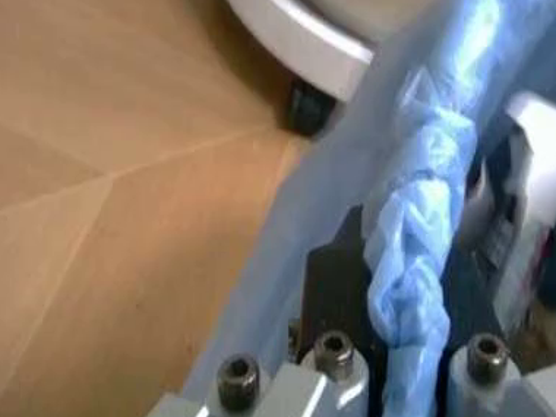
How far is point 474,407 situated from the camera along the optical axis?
0.083m

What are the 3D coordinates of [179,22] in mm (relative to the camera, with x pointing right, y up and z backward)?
(-112, 162, -584)

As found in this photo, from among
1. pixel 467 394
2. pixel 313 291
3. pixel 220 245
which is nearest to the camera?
pixel 467 394

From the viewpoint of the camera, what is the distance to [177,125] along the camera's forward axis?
1.707ft

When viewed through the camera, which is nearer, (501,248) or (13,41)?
(501,248)

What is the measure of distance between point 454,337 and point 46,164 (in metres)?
0.454

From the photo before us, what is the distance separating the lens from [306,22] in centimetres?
46.6

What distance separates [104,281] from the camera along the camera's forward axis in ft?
1.427

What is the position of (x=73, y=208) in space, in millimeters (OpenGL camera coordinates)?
(-182, -1, -460)

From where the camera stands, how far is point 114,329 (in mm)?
419

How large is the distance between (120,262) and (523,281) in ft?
1.164

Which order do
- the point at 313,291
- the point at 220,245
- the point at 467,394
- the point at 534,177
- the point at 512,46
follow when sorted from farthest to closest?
1. the point at 220,245
2. the point at 534,177
3. the point at 512,46
4. the point at 313,291
5. the point at 467,394

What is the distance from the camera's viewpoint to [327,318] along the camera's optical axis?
4.20 inches

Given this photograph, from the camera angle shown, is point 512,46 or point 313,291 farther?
point 512,46

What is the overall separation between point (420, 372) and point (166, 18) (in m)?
0.549

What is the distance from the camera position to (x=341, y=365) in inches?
3.70

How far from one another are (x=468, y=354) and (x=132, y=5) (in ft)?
1.861

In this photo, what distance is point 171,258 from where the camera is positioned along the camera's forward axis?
1.496ft

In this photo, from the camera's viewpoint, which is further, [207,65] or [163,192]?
[207,65]

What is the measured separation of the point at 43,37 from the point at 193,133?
0.173m

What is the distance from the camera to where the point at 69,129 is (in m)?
0.495

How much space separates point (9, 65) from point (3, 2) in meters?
0.069

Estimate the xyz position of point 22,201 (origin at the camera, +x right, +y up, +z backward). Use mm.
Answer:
(-223, 4, -454)
